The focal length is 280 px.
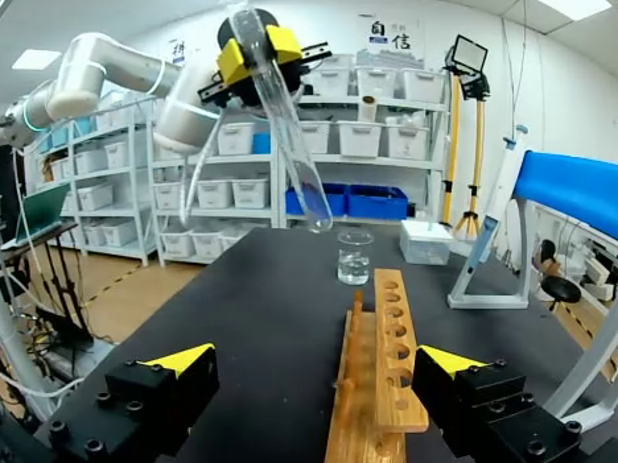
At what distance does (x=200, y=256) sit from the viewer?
2.253 m

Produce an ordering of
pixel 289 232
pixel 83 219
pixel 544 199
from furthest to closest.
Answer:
1. pixel 83 219
2. pixel 289 232
3. pixel 544 199

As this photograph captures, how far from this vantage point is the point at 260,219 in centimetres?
235.9

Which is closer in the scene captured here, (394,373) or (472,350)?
(394,373)

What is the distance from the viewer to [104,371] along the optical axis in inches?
9.84

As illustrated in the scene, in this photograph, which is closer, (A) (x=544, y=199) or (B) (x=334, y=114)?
(A) (x=544, y=199)

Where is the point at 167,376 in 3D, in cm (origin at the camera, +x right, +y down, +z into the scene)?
(-4.3, 4.2, 6.7)

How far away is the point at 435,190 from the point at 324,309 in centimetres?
210.9

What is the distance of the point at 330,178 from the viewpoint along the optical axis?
244.1cm

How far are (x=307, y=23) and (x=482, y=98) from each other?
1.643 metres

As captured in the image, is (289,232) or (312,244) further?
(289,232)

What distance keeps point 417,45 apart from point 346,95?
3.240 ft

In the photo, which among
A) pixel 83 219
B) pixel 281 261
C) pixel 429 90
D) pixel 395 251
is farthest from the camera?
pixel 83 219

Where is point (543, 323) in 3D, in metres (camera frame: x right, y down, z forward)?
(0.393, 0.146, 0.324)

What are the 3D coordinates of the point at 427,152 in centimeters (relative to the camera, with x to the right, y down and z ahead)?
(94.5, -65.4, 205.0)

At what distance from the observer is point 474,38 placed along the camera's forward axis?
177.7 cm

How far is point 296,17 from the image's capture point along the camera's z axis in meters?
2.031

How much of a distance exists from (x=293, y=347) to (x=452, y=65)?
5.936ft

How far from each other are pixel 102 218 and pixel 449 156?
372.0 cm

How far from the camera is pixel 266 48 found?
0.509 feet

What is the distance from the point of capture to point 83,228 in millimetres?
2541

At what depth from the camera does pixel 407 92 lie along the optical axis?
5.417 ft

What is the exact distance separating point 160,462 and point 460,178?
8.459 feet
